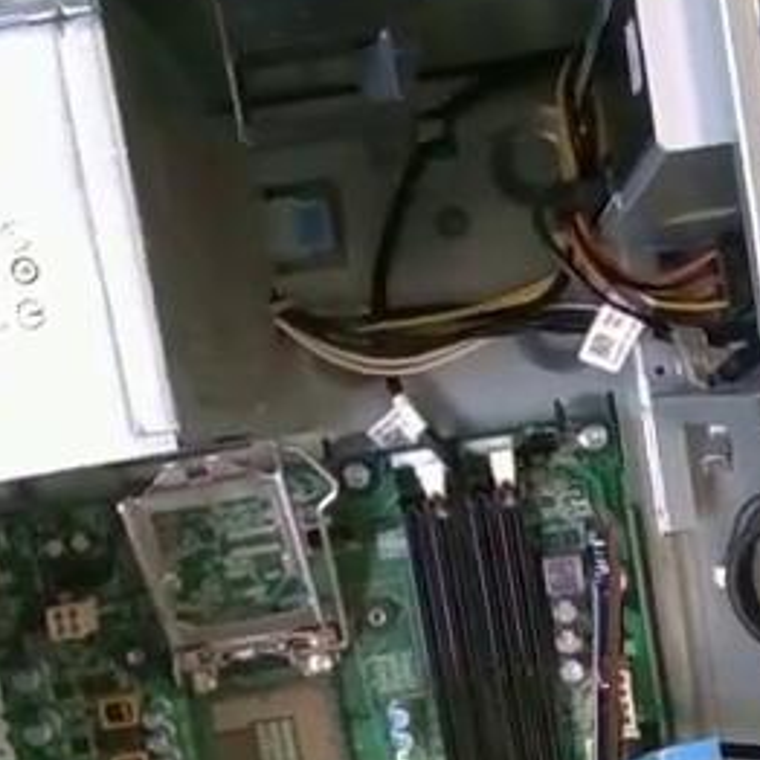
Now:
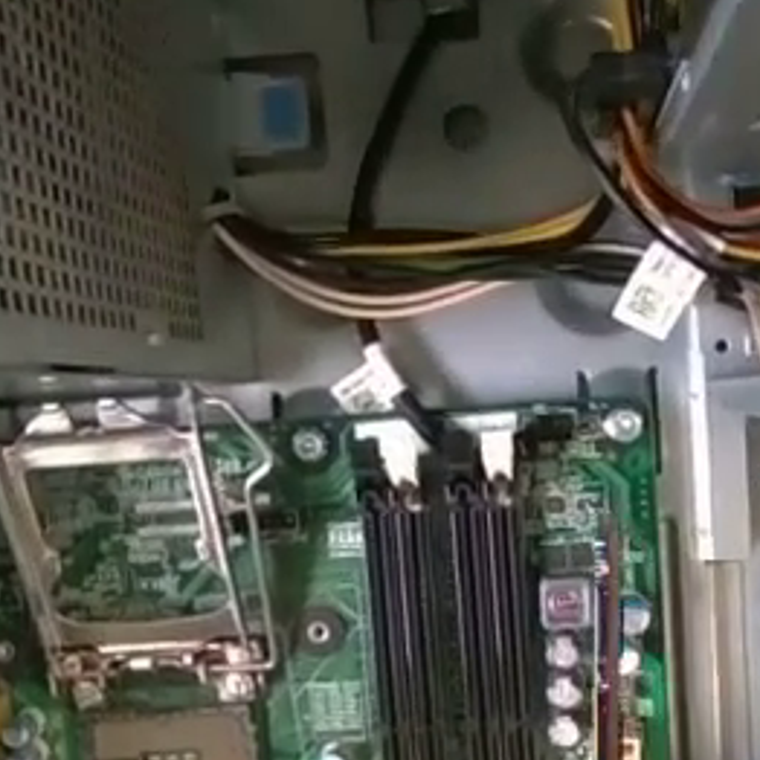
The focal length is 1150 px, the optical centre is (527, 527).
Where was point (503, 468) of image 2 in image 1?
[508, 477]
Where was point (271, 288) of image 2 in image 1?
[315, 359]
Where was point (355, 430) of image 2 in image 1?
[391, 461]
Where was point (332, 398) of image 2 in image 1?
[368, 438]
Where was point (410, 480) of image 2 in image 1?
[440, 493]
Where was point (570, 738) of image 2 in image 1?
[576, 676]
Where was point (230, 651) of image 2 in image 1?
[312, 637]
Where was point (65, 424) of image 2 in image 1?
[182, 477]
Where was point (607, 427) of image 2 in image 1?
[581, 440]
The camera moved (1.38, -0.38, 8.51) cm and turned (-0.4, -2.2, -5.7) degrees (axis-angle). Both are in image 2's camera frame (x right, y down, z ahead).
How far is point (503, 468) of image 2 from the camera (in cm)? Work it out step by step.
In image 1: (508, 477)
Lens distortion: small
Without the rotation = (508, 477) rotated by (0.4, 2.2, 5.7) degrees = (558, 470)
Disparity in x = 558 - 503 = 55 px
Pixels from centre = 558 - 527 = 31 px
Depth = (focal length * move right - pixels from centre * move ahead) / disparity = (1150 * 1.38 - 31 * 8.51) / 55 = (1587 - 263.81) / 55 = 1323.19 / 55 = 24.1 cm
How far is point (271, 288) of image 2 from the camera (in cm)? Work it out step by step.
In image 1: (315, 359)
Lens distortion: small
Without the rotation = (315, 359) rotated by (0.4, 2.2, 5.7) degrees = (378, 334)
Disparity in x = 378 - 271 = 107 px
Pixels from centre = 378 - 527 = -149 px
Depth = (focal length * move right - pixels from centre * move ahead) / disparity = (1150 * 1.38 - (-149) * 8.51) / 107 = (1587 - (-1267.99)) / 107 = 2854.99 / 107 = 26.7 cm
